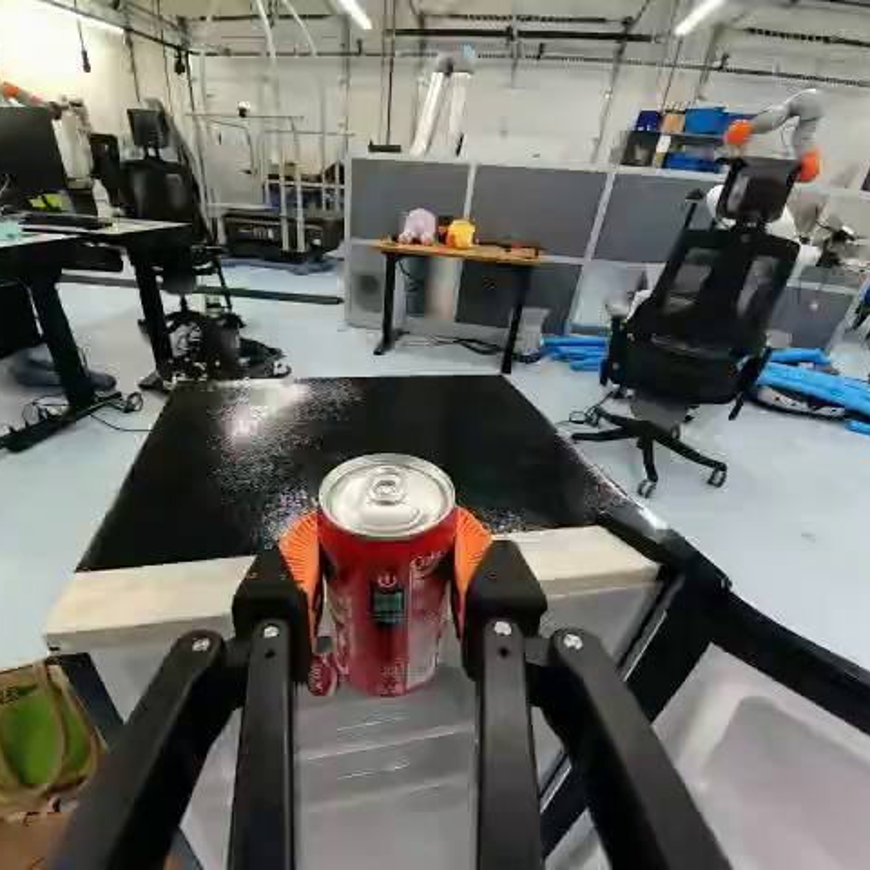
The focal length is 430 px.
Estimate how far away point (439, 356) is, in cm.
305.9
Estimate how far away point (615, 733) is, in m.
0.10
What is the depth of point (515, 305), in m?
2.84
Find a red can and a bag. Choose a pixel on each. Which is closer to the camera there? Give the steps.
Red can: pixel (399, 588), depth ≈ 16.8 cm
Bag: pixel (0, 742), depth ≈ 76.8 cm
Depths: 16.8 < 76.8
Closer to the camera: red can
